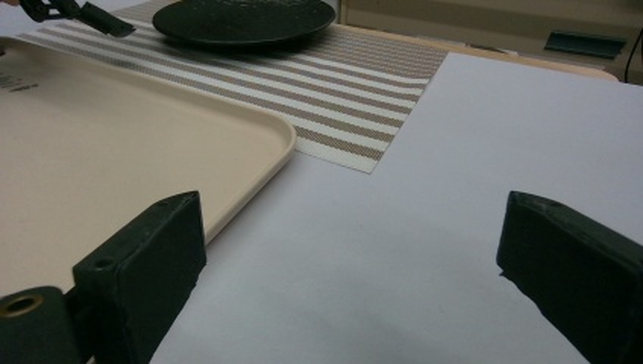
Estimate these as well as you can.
Question: Compared with the spot at (530, 105), is the spot at (504, 23) closer to the camera? Reply YES or NO.
Answer: NO

Question: Of the spot at (560, 17) and the spot at (472, 281), which lies nearer to the camera?
Answer: Pretty sure it's the spot at (472, 281).

Question: the camera and the spot at (326, 106) less than 40 centimeters apart? Reply YES or NO.
Answer: YES

Question: Which one is closer to the lens, the spot at (516, 294) or the spot at (140, 308), in this image?
Answer: That would be the spot at (140, 308).

Question: Based on this photo, what's the distance between the spot at (326, 106) and the spot at (504, 23)?
Answer: My estimate is 125.2 centimeters.

Question: Using depth, how far is the spot at (516, 294) from the spot at (560, 17)?
Answer: They're about 134.2 centimeters apart.

